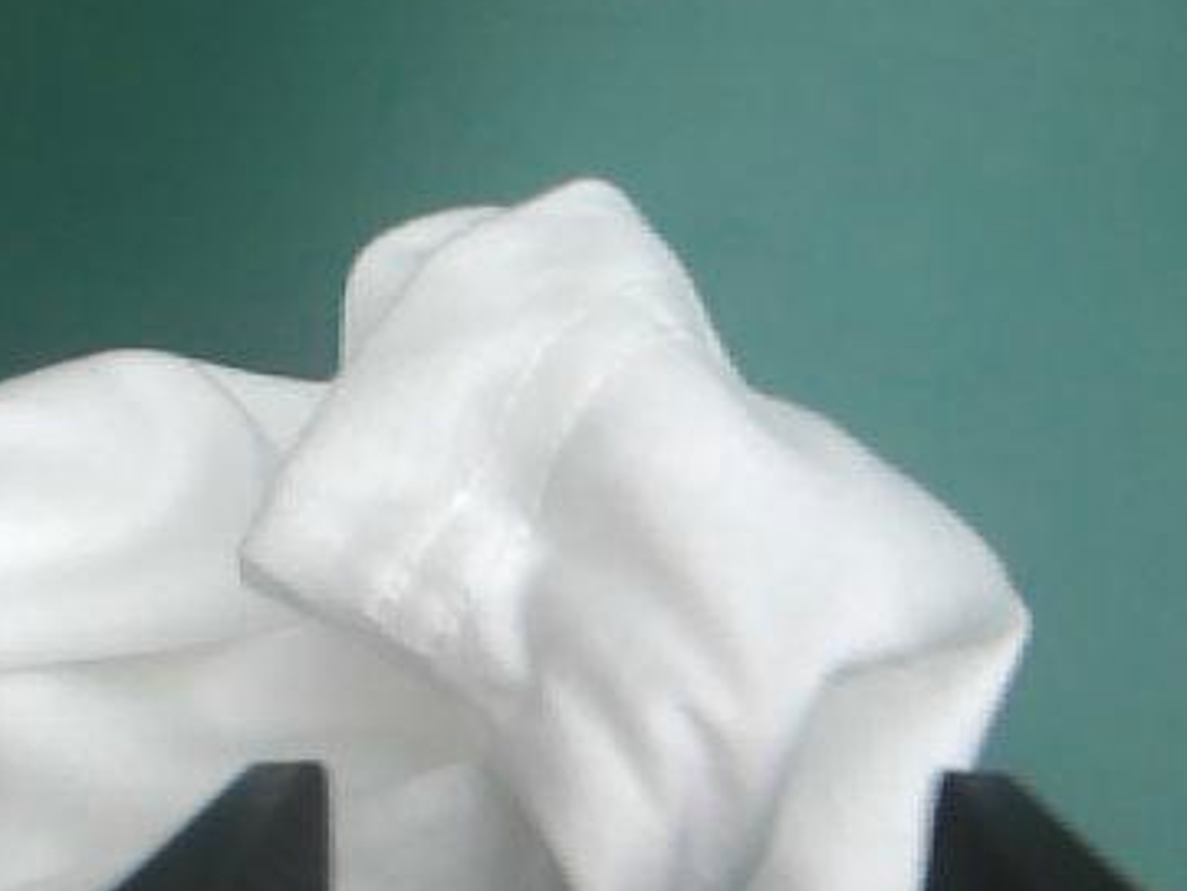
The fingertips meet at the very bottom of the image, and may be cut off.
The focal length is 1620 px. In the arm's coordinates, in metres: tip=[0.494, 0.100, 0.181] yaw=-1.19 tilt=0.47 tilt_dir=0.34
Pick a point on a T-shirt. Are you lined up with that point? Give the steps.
T-shirt: pixel (550, 596)
Going straight down, the gripper lands at: (624, 867)
Error right in the image ≈ -0.007 m
Error up in the image ≈ 0.021 m
Image right, in the arm's axes = (cos(yaw), sin(yaw)) = (cos(-1.19), sin(-1.19)) = (0.372, -0.928)
Image up, in the arm's axes = (-sin(yaw), cos(yaw)) = (0.928, 0.372)
Move = error right × image right + error up × image up = -0.007 × (0.372, -0.928) + 0.021 × (0.928, 0.372) = (0.017, 0.014) m
Target = tip + move = (0.494, 0.100) + (0.017, 0.014) = (0.511, 0.114) m
Length of the move = √(0.017² + 0.014²) = 0.022 m
Lined up (within 0.02 m)? 0.022 ≥ 0.02, so no
